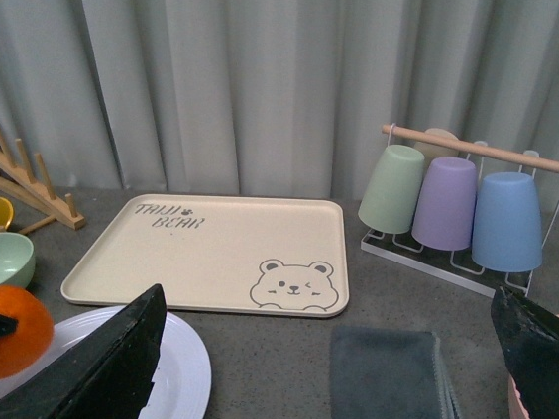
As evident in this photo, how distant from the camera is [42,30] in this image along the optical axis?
2.047 ft

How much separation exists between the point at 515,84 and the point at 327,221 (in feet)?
1.226

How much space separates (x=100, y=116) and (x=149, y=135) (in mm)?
93

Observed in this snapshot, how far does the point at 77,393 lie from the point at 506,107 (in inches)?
28.80

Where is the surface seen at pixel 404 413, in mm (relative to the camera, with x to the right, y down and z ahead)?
(119, 193, 369)

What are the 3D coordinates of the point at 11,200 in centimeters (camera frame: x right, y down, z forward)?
(-50.3, -1.7, 74.7)

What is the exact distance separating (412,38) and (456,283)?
386 millimetres

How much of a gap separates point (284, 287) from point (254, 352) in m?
0.110

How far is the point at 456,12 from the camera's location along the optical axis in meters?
0.586

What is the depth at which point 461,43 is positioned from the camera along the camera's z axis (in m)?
0.600

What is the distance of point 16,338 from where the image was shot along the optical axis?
340mm

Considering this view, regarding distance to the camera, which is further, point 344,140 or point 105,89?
point 344,140

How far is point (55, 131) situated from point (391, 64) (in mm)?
603

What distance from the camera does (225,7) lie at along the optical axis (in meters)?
0.597

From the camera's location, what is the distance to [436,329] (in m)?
0.470

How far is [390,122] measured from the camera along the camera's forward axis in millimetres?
666

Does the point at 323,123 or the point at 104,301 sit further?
the point at 323,123

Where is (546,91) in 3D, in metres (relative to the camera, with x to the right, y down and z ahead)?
(0.436, -0.193, 0.626)

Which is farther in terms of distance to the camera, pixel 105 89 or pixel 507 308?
pixel 105 89

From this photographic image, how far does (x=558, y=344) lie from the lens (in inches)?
2.97

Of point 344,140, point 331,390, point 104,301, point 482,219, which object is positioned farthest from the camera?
point 344,140

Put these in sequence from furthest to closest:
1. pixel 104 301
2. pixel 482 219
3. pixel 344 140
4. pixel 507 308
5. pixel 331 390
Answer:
pixel 344 140
pixel 104 301
pixel 482 219
pixel 331 390
pixel 507 308

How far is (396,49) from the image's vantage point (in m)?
0.606
